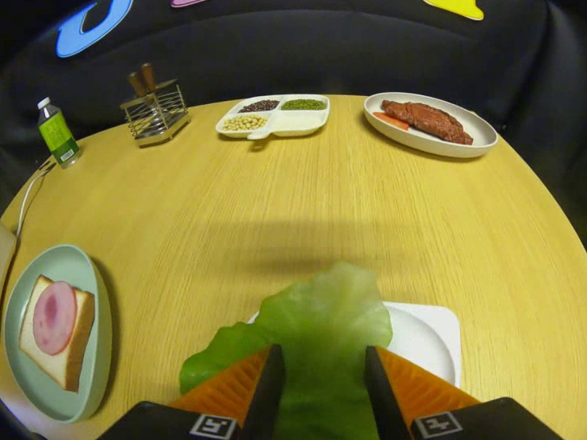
So how far away from us is the spot at [502, 354] in this picture?

The distance between the lens and the spot at [502, 354] is 11.4 cm.

Find the depth of the spot at [403, 238].

The spot at [403, 238] sits 20.6 cm from the camera.

How far back from the lens is the spot at [494, 164]?

The spot at [494, 164] has a depth from the camera of 29.0 cm.

how far away is the spot at [195, 163] from the camera in this shot

The depth at the spot at [195, 163] is 33.7 cm.

how far away is the spot at [311, 264] from the camera in this shot

From where the picture was taken, the spot at [311, 264] is about 19.5 cm away.

